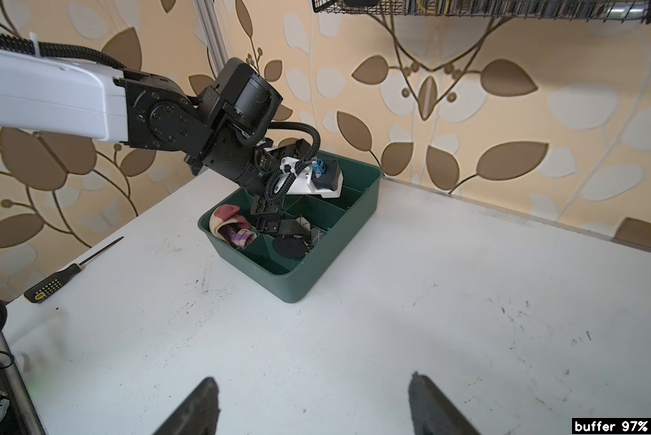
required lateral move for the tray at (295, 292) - Left.
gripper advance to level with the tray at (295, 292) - 0.291 m.
